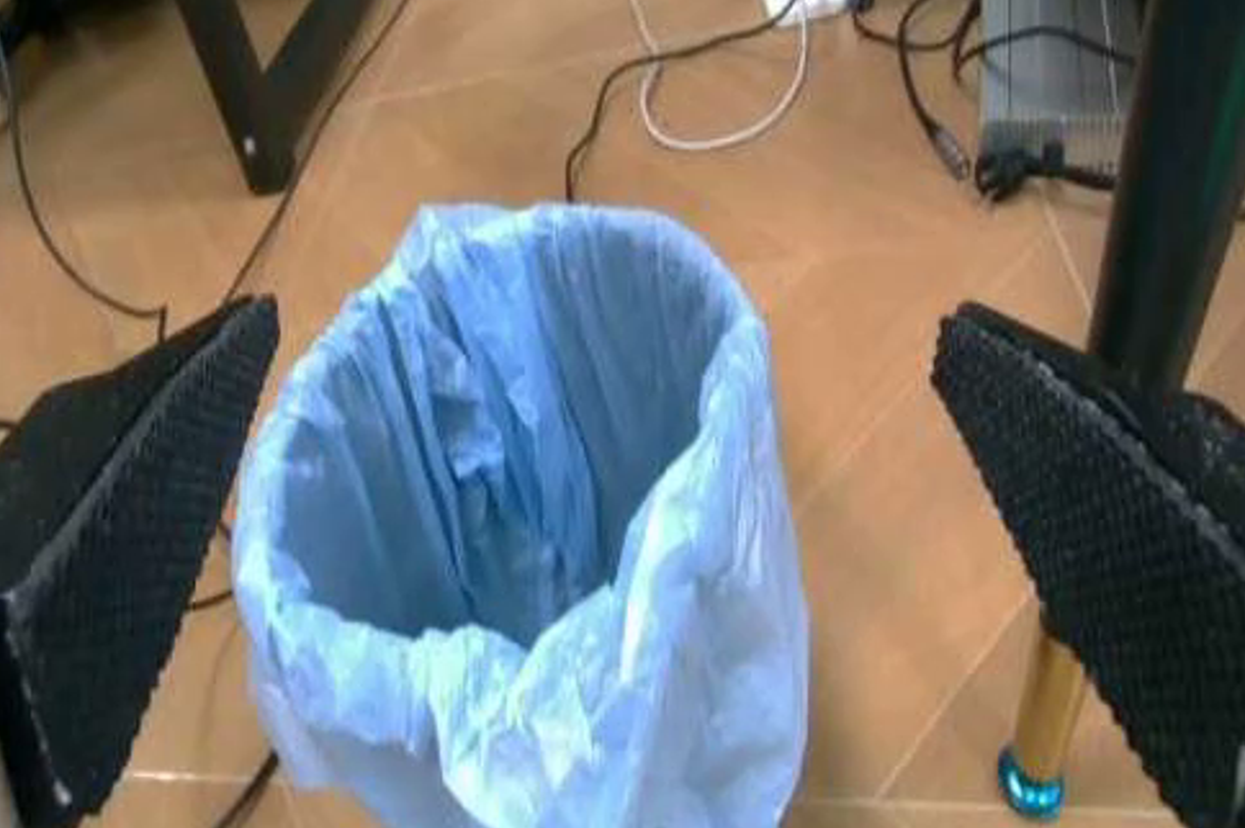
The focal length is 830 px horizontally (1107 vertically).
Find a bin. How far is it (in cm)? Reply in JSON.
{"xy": [531, 543], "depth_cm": 52.3}
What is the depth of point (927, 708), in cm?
49.0
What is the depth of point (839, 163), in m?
0.830
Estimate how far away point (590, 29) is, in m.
1.158
